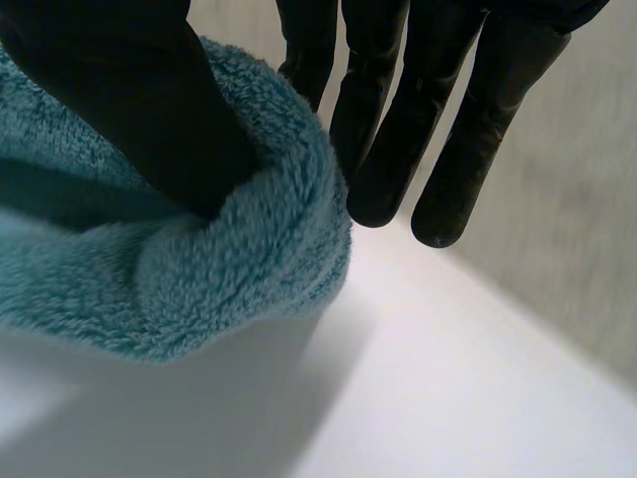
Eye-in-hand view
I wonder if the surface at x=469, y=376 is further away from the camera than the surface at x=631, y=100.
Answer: no
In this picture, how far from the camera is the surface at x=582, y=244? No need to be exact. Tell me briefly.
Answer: Estimated at 505mm.
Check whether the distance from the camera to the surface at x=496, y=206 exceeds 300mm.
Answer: yes
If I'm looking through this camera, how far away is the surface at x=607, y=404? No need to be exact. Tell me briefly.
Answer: Roughly 473mm.
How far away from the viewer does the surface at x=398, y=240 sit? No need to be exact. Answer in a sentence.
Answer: The surface at x=398, y=240 sits about 516mm away.
